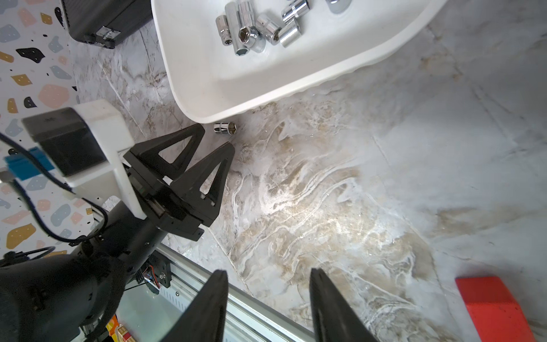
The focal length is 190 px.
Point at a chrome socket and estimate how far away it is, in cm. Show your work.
Position in the image: (268, 29)
Endpoints: (256, 18), (279, 38)
Span in pixels = √((279 - 256)² + (38 - 18)²) = 30 px
True span ≈ 3.1 cm
Distance = focal length · true span / span in pixels = 190 · 3.1 / 30 = 19.6 cm
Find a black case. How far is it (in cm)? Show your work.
Position in the image: (101, 22)
Endpoints: (66, 24), (144, 24)
Span in pixels = 144 - 66 = 78 px
True span ≈ 12.7 cm
Distance = focal length · true span / span in pixels = 190 · 12.7 / 78 = 30.9 cm
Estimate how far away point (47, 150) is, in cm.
11.6
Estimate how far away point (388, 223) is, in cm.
18.8
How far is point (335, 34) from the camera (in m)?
0.177
